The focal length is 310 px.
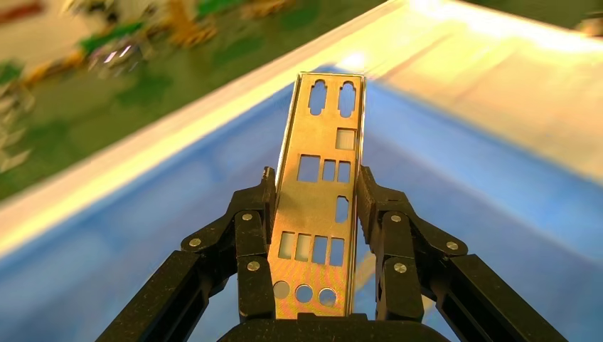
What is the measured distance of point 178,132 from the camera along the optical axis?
454 mm

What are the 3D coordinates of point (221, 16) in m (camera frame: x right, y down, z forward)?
(-0.628, -1.229, 2.394)

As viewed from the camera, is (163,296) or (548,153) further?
(548,153)

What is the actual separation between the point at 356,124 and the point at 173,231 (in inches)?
10.14

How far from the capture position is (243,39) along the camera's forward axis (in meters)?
2.243

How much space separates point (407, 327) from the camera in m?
0.070

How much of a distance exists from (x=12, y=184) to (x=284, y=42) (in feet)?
5.770

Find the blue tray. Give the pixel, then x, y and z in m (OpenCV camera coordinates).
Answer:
(461, 214), at (0.171, 0.042, 0.329)

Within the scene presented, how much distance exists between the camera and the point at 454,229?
318mm

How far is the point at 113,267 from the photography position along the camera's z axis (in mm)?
320

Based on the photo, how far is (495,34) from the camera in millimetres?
564

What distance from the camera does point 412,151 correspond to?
39.6 cm

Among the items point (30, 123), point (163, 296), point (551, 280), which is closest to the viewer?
point (163, 296)

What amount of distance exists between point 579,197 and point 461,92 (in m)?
0.223

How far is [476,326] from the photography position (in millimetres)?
89

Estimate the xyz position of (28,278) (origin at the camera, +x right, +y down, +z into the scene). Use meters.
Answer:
(-0.275, 0.105, 0.308)

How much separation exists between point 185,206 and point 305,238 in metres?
0.246

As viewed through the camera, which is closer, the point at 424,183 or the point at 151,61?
the point at 424,183
